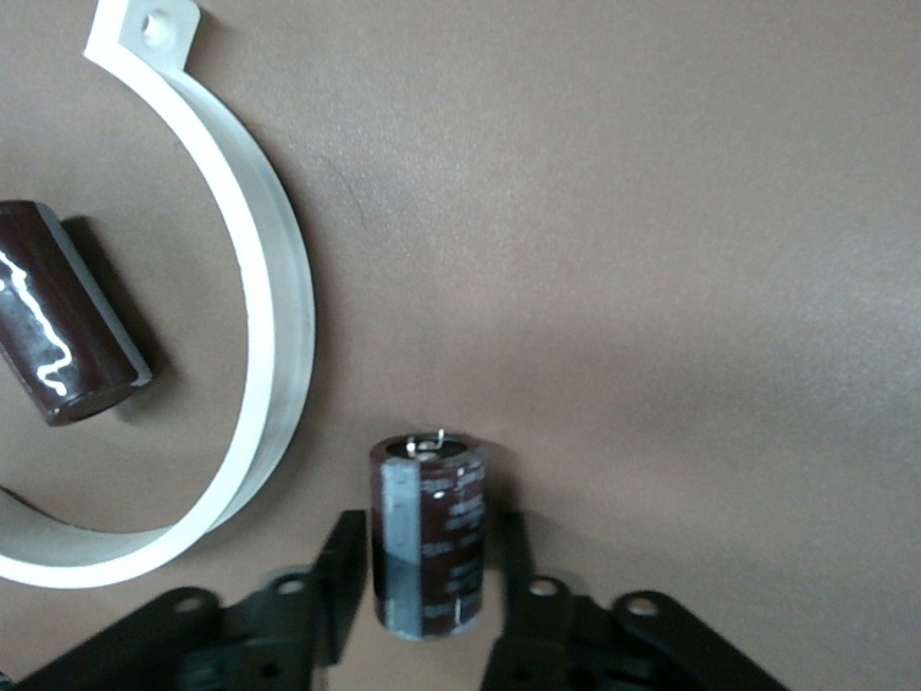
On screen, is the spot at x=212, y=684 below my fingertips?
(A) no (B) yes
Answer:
B
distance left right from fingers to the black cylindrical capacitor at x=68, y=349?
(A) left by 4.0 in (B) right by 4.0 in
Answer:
A
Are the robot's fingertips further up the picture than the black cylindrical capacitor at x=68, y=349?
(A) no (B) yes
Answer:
A
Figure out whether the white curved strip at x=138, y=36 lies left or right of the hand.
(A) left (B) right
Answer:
A
